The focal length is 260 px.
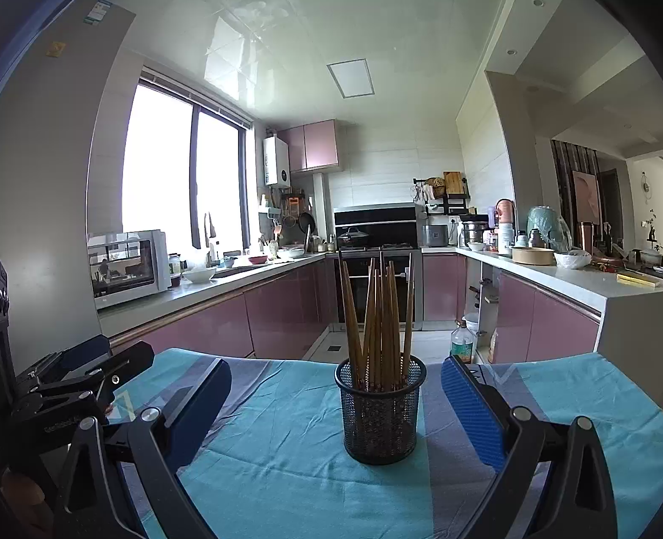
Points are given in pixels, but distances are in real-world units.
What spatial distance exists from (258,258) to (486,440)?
1.993 meters

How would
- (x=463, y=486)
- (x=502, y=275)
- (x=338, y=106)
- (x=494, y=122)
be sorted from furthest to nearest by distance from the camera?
(x=338, y=106) → (x=494, y=122) → (x=502, y=275) → (x=463, y=486)

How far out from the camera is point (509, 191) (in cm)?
148.4

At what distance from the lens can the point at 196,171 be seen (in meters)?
1.811

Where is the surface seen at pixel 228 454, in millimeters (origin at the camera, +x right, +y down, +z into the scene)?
(-119, 207, 222)

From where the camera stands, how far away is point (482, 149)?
6.163ft

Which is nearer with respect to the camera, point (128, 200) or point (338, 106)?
point (128, 200)

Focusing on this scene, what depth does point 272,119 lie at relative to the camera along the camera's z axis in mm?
2508

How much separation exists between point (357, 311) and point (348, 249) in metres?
0.634

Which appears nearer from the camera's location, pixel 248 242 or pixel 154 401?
pixel 154 401

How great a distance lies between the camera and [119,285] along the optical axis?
700 millimetres

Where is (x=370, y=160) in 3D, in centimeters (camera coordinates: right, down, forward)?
(45.7, -130.4, 287.3)

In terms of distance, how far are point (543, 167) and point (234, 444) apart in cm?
223.1

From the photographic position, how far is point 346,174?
2.974 metres

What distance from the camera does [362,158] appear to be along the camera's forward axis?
289.6cm

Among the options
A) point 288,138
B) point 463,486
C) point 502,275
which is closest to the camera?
point 463,486

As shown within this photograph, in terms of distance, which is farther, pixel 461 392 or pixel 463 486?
pixel 463 486

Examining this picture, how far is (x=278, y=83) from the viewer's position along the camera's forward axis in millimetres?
1851

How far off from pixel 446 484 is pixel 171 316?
871mm

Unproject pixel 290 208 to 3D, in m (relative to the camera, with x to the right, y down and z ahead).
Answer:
(-0.475, -0.712, 2.957)

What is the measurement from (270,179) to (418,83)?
179.7cm

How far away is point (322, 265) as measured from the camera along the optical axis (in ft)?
8.367

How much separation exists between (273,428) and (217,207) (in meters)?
2.239
